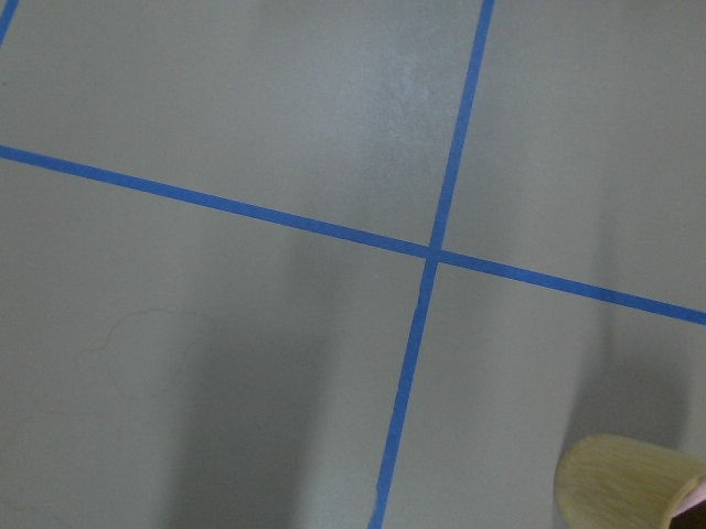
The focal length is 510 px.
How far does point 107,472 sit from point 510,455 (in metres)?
0.298

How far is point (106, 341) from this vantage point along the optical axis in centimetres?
39.0

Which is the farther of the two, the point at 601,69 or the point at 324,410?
the point at 601,69

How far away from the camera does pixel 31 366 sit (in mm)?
386

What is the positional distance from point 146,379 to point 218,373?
5.5 cm

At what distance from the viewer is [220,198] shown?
0.411m

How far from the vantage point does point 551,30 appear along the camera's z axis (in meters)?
0.443

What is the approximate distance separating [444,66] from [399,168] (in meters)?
0.099

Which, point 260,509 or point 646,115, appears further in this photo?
point 646,115

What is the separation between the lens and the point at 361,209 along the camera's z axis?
412 mm

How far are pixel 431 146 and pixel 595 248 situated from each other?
0.155m

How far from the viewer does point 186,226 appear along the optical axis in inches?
16.02

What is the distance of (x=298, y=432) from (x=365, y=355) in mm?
76

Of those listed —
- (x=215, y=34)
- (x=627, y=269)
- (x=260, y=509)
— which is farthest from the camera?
(x=215, y=34)

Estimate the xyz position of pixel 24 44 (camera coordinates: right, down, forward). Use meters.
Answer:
(-0.280, -0.186, 0.432)

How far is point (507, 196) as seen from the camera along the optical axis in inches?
16.38

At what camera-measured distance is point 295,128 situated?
423 millimetres

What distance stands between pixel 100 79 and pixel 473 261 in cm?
34.4

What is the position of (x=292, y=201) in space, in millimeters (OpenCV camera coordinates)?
(-50, -50, 412)

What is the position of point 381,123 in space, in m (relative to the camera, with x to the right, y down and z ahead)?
(0.022, -0.116, 0.425)

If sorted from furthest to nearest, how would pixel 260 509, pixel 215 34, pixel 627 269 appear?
1. pixel 215 34
2. pixel 627 269
3. pixel 260 509

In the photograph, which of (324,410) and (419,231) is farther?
(419,231)

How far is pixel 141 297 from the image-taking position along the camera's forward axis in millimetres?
397
